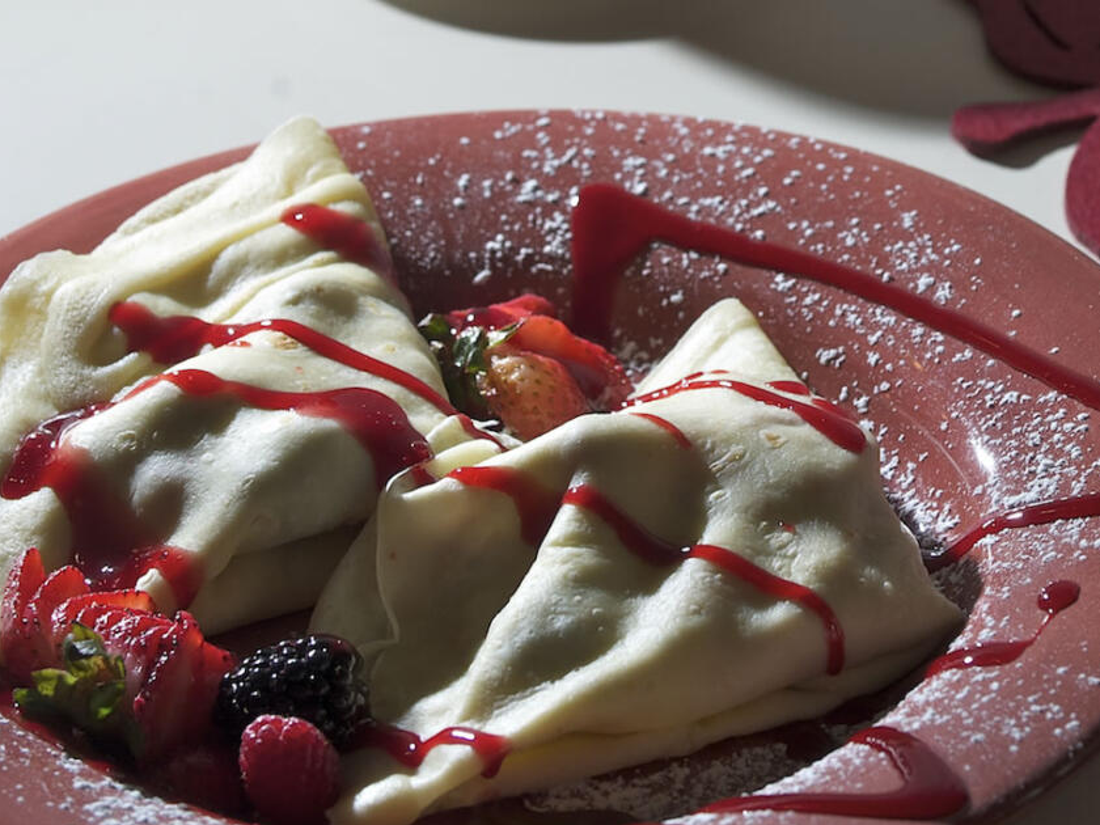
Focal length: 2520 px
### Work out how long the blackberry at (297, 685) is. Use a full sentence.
End to end, the blackberry at (297, 685) spans about 0.026 m.

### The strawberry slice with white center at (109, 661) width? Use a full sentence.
The estimated width of the strawberry slice with white center at (109, 661) is 0.026 m.

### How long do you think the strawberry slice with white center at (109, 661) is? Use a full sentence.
The overall length of the strawberry slice with white center at (109, 661) works out to 0.041 m.

